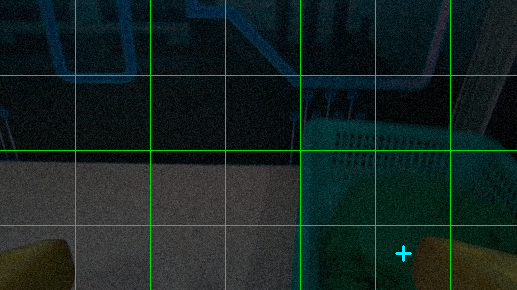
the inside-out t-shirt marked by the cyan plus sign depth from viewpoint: 12.8 in
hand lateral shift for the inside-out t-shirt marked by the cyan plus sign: right by 6.1 in
